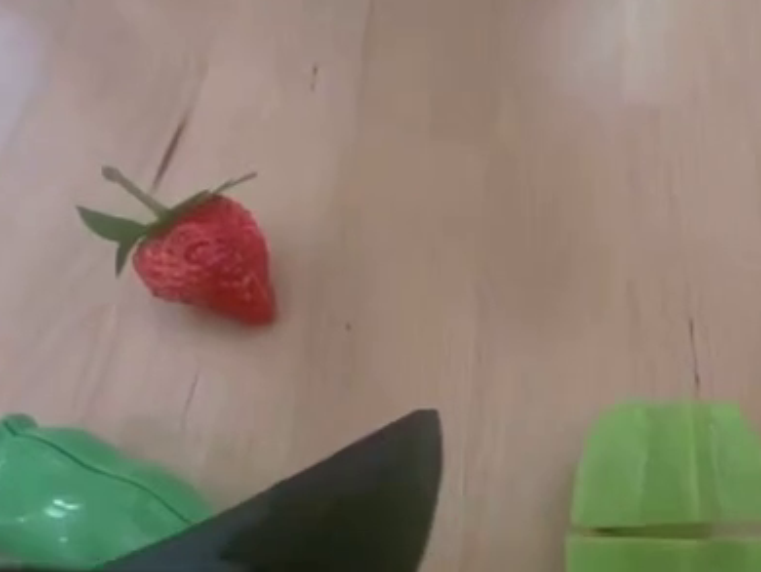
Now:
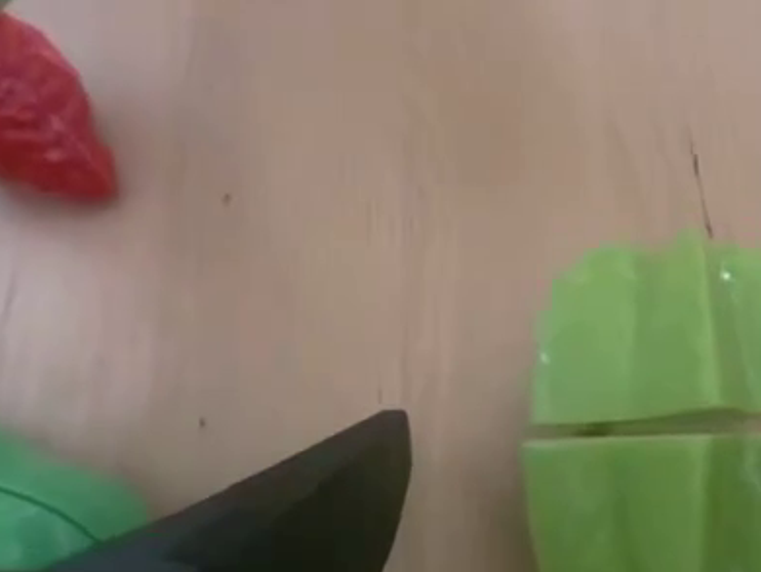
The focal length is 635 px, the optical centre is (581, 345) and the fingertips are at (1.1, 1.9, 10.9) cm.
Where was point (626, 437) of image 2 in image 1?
[638, 538]
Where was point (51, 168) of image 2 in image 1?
[243, 305]
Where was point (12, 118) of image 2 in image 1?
[229, 273]
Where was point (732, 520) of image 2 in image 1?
out of view
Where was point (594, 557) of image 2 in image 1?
out of view
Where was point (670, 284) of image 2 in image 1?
[670, 433]
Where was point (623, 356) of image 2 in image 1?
[636, 482]
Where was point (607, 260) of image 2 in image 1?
[628, 412]
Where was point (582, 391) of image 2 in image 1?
[607, 505]
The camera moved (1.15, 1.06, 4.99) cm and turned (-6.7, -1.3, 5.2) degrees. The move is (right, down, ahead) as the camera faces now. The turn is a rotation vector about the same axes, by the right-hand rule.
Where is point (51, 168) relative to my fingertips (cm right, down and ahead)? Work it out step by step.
Match in image 1: (243, 305)
Lens distortion: small
Corrected for the turn = (243, 305) rotated by (6.7, 1.3, -5.2) degrees = (252, 261)
Shift in x = 252 - 51 = 201 px
Pixels from centre = 252 - 581 = -329 px
Depth = (focal length · move right - pixels from centre · move ahead) / shift = (635 · 1.15 - (-329) · 4.99) / 201 = (730.25 - (-1641.71)) / 201 = 2371.96 / 201 = 11.8 cm
Right of the camera ≈ -10.0 cm
Down from the camera ≈ -3.3 cm
Offset = (right, down, depth) - fingertips = (-10.0, -3.3, 11.8) - (1.1, 1.9, 10.9) = (-11.1, -5.2, 0.9) cm
Between the fingers? no
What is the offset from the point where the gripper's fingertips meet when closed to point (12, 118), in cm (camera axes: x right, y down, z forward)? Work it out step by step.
Match in image 1: (229, 273)
Lens distortion: small
Corrected for the turn = (229, 273) rotated by (6.7, 1.3, -5.2) degrees = (233, 230)
Shift in x = 233 - 12 = 221 px
Pixels from centre = 233 - 581 = -348 px
Depth = (focal length · move right - pixels from centre · move ahead) / shift = (635 · 1.15 - (-348) · 4.99) / 221 = (730.25 - (-1736.52)) / 221 = 2466.77 / 221 = 11.2 cm
Right of the camera ≈ -10.2 cm
Down from the camera ≈ -4.1 cm
Offset = (right, down, depth) - fingertips = (-10.2, -4.1, 11.2) - (1.1, 1.9, 10.9) = (-11.3, -6.0, 0.3) cm
Between the fingers? no
